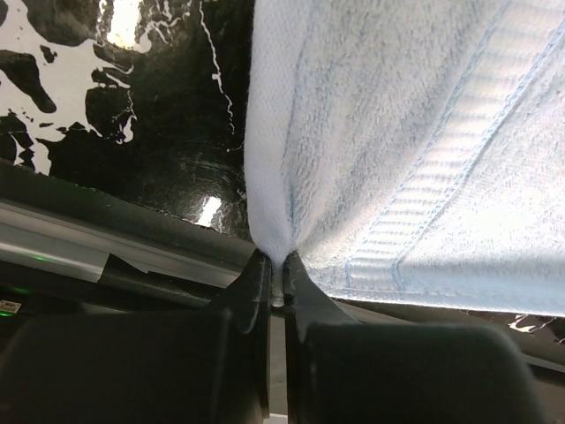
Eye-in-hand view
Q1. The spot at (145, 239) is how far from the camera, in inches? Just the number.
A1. 5.7

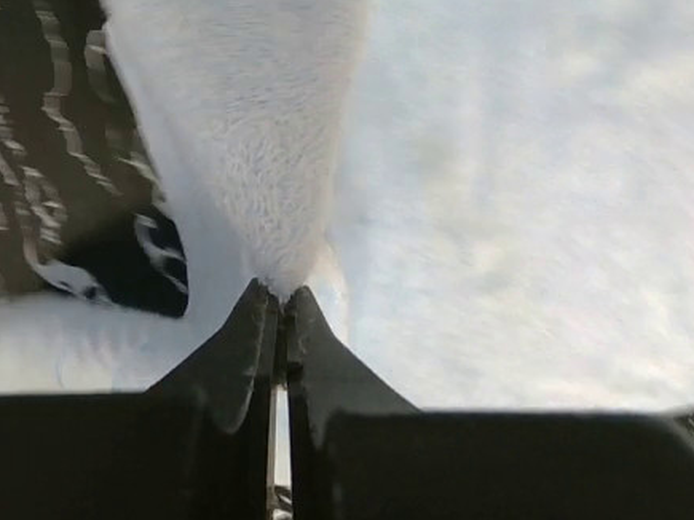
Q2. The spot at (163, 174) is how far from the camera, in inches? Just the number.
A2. 9.7

